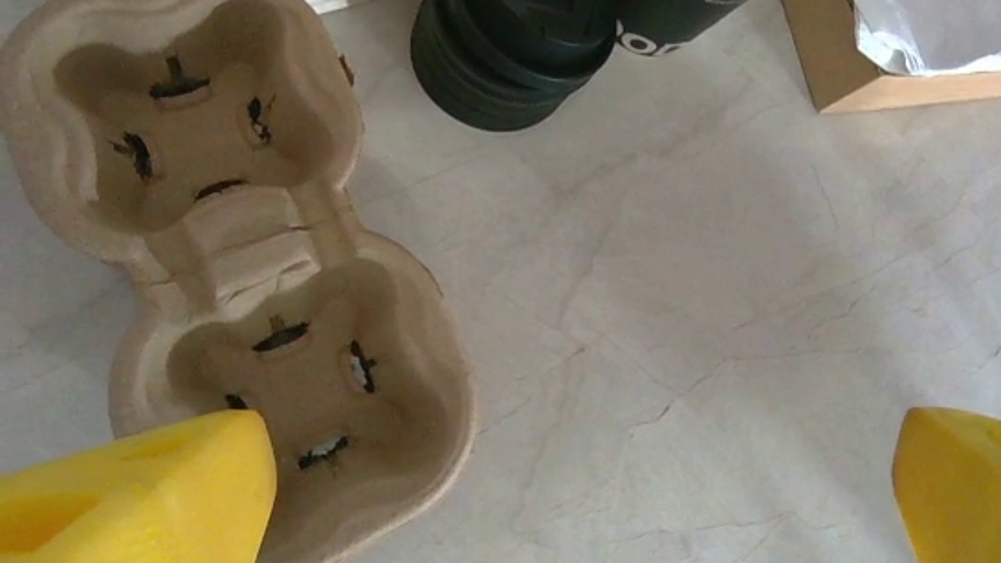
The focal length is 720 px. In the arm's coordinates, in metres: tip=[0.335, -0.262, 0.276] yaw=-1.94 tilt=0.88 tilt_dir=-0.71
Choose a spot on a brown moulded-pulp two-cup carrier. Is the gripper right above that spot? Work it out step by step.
Brown moulded-pulp two-cup carrier: pixel (180, 109)
Going straight down, the gripper lands at: (382, 447)
Gap right in the picture ≈ -0.090 m
Gap up in the picture ≈ 0.129 m
Picture right, in the arm's axes = (cos(yaw), sin(yaw)) = (cos(-1.94), sin(-1.94)) = (-0.361, -0.933)
Picture up, in the arm's axes = (-sin(yaw), cos(yaw)) = (0.933, -0.361)
Move = gap right × picture right + gap up × picture up = -0.090 × (-0.361, -0.933) + 0.129 × (0.933, -0.361) = (0.153, 0.037) m
New position = tip + move = (0.335, -0.262) + (0.153, 0.037) = (0.488, -0.225) m
Distance to move = √(0.153² + 0.037²) = 0.157 m
Lined up (within 0.02 m)? 0.157 ≥ 0.02, so no
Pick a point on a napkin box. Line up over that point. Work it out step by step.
Napkin box: pixel (846, 83)
Going straight down, the gripper lands at: (382, 447)
Gap right in the picture ≈ 0.258 m
Gap up in the picture ≈ 0.204 m
Picture right, in the arm's axes = (cos(yaw), sin(yaw)) = (cos(-1.94), sin(-1.94)) = (-0.361, -0.933)
Picture up, in the arm's axes = (-sin(yaw), cos(yaw)) = (0.933, -0.361)
Move = gap right × picture right + gap up × picture up = 0.258 × (-0.361, -0.933) + 0.204 × (0.933, -0.361) = (0.097, -0.314) m
New position = tip + move = (0.335, -0.262) + (0.097, -0.314) = (0.432, -0.576) m
Distance to move = √(0.097² + (-0.314)²) = 0.329 m
Already lined up (within 0.02 m)? 0.329 ≥ 0.02, so no
